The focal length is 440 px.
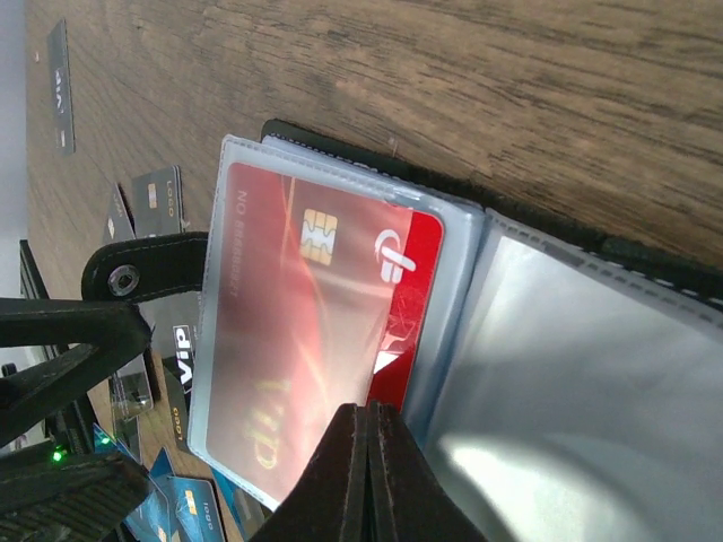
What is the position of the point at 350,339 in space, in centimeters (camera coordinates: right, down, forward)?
(-0.2, 1.5, 9.4)

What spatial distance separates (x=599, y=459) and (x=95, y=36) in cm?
30.3

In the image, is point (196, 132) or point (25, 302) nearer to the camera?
point (25, 302)

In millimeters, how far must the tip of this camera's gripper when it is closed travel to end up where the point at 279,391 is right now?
25

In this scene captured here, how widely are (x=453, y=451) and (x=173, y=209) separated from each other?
0.153 m

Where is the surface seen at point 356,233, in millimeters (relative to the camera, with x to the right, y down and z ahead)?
(-1, -8, 88)

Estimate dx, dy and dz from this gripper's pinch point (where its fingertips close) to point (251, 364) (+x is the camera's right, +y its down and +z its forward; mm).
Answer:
(-29, -11, 17)

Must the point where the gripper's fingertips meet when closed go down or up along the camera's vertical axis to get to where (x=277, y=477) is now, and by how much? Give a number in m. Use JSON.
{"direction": "down", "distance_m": 0.020}

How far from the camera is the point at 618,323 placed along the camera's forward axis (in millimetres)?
59

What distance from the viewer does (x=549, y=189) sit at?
75 mm

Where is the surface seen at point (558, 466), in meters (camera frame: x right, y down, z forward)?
(0.030, 0.030, 0.067)

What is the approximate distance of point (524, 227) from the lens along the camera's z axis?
70mm

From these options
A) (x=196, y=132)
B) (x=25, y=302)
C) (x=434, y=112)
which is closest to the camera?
(x=434, y=112)

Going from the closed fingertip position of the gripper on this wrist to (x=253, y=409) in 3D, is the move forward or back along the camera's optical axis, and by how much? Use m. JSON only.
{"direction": "forward", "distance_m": 0.019}

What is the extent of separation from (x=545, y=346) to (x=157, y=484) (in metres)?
0.240

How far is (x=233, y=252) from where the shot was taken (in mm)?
107

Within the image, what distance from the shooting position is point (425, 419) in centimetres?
8.8

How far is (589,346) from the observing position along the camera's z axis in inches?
2.43

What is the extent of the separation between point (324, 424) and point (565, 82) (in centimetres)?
8.4

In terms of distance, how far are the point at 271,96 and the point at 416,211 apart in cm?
7.4

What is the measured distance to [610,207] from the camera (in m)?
0.068

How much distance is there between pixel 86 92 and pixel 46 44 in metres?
0.108

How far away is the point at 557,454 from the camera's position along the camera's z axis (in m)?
0.067

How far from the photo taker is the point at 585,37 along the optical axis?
6.9cm

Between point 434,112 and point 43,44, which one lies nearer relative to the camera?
point 434,112

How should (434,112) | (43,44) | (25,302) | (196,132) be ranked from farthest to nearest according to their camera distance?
(43,44)
(196,132)
(25,302)
(434,112)

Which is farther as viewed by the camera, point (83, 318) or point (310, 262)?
point (83, 318)
